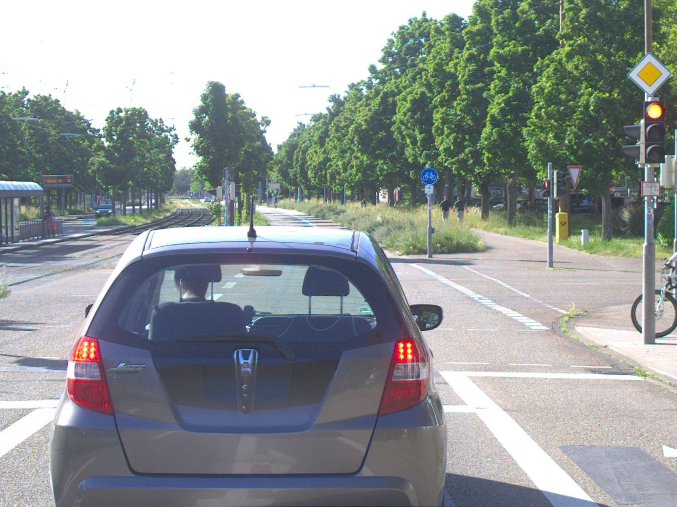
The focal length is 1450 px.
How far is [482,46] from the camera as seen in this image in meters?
78.4

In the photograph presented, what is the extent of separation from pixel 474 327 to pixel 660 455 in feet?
39.7

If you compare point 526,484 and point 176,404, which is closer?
point 176,404

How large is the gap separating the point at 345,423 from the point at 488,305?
866 inches

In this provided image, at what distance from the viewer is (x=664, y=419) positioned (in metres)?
12.1

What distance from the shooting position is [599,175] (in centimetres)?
5386

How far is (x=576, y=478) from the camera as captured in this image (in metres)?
9.03

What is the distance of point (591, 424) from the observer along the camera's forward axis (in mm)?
11551

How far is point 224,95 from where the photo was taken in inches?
2216

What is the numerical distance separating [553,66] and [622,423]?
4655cm

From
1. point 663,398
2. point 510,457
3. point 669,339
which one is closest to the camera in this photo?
point 510,457

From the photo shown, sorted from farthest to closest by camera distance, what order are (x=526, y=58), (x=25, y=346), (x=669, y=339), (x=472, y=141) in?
1. (x=472, y=141)
2. (x=526, y=58)
3. (x=669, y=339)
4. (x=25, y=346)

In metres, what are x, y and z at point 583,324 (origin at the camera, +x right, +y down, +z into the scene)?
(3.90, 1.12, 23.08)

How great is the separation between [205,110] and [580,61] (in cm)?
1468

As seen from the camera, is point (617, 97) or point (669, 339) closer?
point (669, 339)

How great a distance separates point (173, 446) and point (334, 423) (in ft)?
2.10

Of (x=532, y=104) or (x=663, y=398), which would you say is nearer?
(x=663, y=398)

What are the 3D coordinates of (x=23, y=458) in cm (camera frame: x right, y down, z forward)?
(-207, 134, 952)

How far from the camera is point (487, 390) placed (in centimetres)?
1385

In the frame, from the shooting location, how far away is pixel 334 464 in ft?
18.7

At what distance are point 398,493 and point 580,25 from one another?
51.8 meters

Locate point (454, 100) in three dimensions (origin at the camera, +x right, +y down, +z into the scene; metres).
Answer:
(6.23, -8.16, 77.69)

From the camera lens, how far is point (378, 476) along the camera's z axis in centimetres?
573
